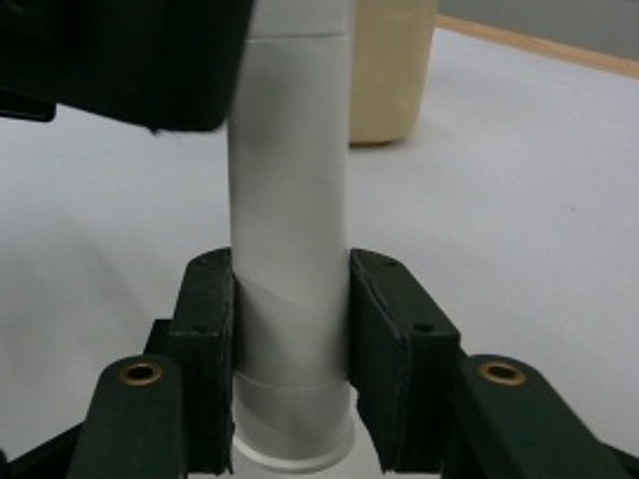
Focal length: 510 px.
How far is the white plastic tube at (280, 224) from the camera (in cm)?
7.8
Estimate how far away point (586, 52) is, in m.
0.444
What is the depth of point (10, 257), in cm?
24.2
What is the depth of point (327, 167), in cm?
7.7
